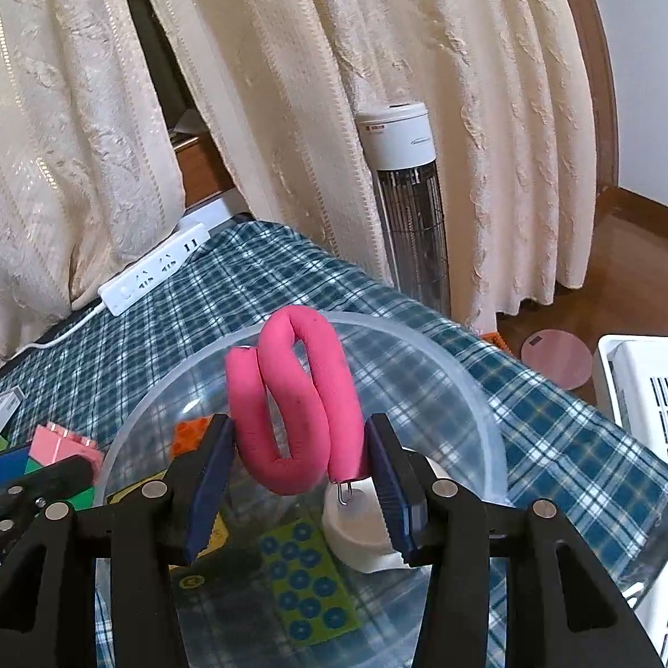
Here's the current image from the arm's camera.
Measuring how far the orange block near column 189, row 432 is from the pink roll near column 321, row 409, with the tape's end hooked on the orange block near column 189, row 432, which way does the tape run across the photo: right or left?
1) right
2) left
1
In a depth map where nearer surfaces are rendered brighter, which of the pink roll near column 321, row 409 or the orange block near column 189, row 432 would appear darker?
1) the orange block
2) the pink roll
1
A robot reported the orange block near column 189, row 432 as the more distant object compared with the pink roll near column 321, row 409. Was that report accurate?
1) yes
2) no
1
To crop the pink roll near column 321, row 409 out of this picture while leaving the orange block near column 189, row 432 in, which edge, right or left, should the crop come from?
1) left
2) right
2
